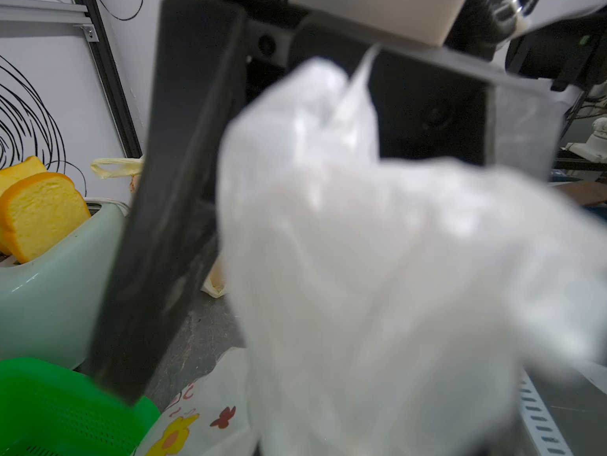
1. distance from the point at <47, 139> to the point at <585, 161>? [centimeters] Use a full sentence.
In the real scene, the point at <47, 139> and the point at <585, 161> are separated by 166.9 centimeters, point to point.
2. distance from the point at <105, 132> to the point at <19, 176>? [centimeters] Use a full sentence.
In the real scene, the point at <105, 132> and the point at <19, 176> are separated by 35.6 centimeters, point to point.
3. distance from the point at <32, 416> to the point at <120, 213>? [centimeters] Use a full sentence.
In the real scene, the point at <32, 416> and the point at <120, 213> are separated by 27.2 centimeters, point to point.
4. How far into the scene is the point at <47, 139>, counting from the camera? [centimeters] Use a full sentence.
Relative to the camera, the point at <47, 139> sits at a depth of 52.2 centimeters.
